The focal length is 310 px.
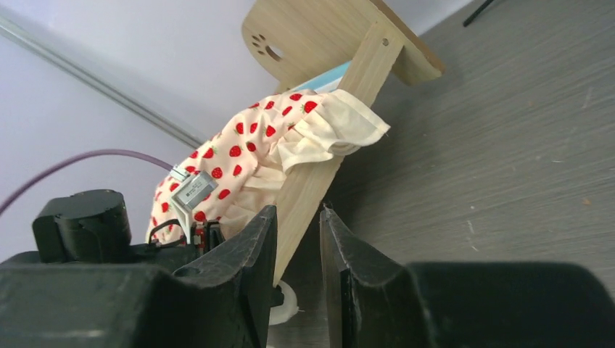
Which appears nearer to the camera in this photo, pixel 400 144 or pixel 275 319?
pixel 275 319

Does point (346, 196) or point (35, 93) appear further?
point (35, 93)

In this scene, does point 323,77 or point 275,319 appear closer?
point 275,319

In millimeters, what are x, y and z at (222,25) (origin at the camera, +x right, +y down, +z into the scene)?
(-186, -348, 712)

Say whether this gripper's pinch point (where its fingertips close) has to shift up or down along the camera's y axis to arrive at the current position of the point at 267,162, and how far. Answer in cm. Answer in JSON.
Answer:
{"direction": "up", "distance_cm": 3.8}

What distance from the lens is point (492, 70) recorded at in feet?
1.470

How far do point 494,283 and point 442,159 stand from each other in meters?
0.439

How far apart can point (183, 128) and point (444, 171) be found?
0.855 metres

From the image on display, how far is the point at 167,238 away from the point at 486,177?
16.30 inches

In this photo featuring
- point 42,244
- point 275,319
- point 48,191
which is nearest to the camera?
point 42,244

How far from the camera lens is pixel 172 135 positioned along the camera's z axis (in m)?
1.014

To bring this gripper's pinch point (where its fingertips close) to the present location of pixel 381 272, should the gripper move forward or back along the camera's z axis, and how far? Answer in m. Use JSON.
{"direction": "back", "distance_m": 0.075}

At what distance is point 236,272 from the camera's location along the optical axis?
0.074m

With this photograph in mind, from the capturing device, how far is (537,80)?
389mm

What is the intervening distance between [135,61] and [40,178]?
0.372 metres

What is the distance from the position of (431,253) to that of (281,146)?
22.3cm

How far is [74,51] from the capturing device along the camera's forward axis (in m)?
0.838

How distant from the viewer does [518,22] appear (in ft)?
1.504

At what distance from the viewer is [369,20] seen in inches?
16.26

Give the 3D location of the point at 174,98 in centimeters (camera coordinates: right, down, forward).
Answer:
(-38.2, -23.6, 92.4)

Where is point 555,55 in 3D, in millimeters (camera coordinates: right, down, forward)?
(316, -154, 390)

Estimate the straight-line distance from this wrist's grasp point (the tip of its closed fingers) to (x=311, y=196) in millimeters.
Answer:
229

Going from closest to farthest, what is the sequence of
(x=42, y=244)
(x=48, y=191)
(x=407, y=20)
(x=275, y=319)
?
(x=42, y=244)
(x=275, y=319)
(x=407, y=20)
(x=48, y=191)

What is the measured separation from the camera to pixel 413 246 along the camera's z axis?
402 mm

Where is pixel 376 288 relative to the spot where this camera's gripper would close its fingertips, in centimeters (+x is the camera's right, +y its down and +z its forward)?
(1.3, -0.3, -10.6)

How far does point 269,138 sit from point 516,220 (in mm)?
297

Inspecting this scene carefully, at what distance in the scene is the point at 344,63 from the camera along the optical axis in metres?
0.524
